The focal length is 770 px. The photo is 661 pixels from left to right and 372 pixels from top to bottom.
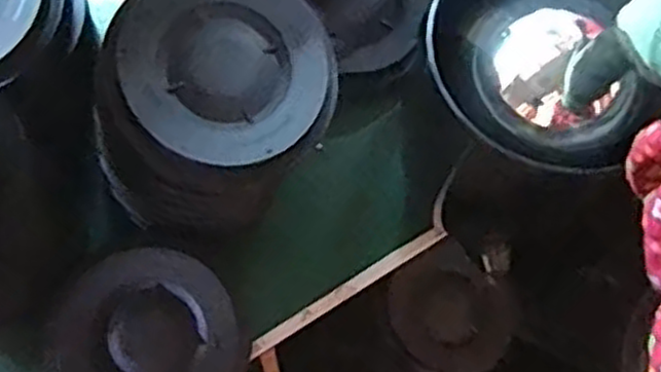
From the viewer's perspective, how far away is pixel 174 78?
1.266 ft

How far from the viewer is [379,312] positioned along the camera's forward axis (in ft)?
2.119

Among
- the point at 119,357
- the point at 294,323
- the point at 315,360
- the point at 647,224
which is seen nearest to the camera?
the point at 647,224

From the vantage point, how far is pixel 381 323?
25.46 inches

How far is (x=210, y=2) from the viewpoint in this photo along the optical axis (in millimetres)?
399

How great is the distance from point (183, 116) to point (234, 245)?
163mm

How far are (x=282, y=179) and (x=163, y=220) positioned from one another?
0.088 m

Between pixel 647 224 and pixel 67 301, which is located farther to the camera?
pixel 67 301

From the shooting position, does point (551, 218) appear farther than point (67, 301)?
Yes

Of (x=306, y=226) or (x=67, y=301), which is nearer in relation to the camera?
(x=67, y=301)

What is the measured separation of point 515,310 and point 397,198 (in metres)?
0.179

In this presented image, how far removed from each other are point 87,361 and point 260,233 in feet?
0.481

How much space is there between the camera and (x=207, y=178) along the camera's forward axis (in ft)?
1.706

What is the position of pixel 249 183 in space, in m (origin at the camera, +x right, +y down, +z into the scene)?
(-0.057, -0.002, 0.530)

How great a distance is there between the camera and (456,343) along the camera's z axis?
0.658 m

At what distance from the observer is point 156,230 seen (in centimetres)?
50.4

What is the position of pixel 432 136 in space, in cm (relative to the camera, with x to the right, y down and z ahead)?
(7.1, -3.6, 55.6)

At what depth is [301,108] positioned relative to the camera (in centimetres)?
39.7

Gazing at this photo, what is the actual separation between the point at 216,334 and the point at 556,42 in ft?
0.835

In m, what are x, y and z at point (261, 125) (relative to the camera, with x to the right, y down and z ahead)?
(-0.036, -0.031, 0.391)

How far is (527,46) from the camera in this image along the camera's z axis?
1.363ft

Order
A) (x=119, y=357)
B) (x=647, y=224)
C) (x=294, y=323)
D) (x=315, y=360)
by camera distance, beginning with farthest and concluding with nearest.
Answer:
(x=315, y=360)
(x=294, y=323)
(x=119, y=357)
(x=647, y=224)

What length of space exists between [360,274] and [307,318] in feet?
0.157
